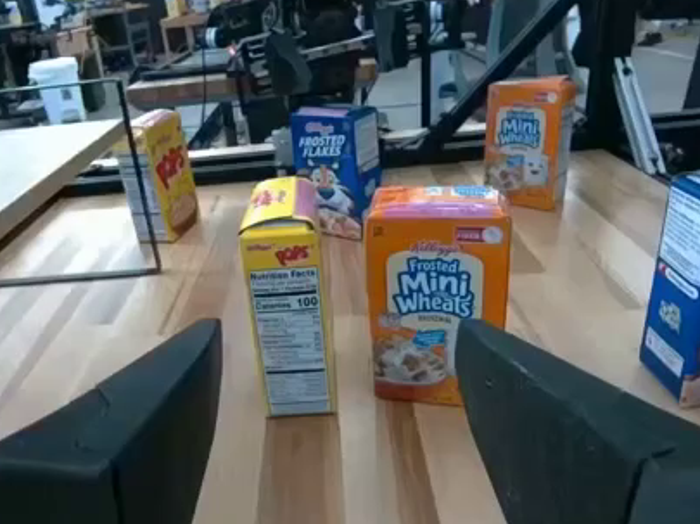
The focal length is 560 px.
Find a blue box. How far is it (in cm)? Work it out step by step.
Location: (336, 151)
Edge pixels: (332, 107), (343, 236)
Size in pixels = sqrt((343 - 332)^2 + (236 - 107)^2) = 129 px
True size: about 12.7 cm
Distance from the camera = focal length * true size / size in pixels = 560 * 12.7 / 129 = 55.1 cm
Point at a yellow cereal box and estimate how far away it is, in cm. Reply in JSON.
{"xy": [279, 234], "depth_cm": 28.5}
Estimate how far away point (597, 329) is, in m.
0.38
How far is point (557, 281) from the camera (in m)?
0.44
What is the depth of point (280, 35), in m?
0.53
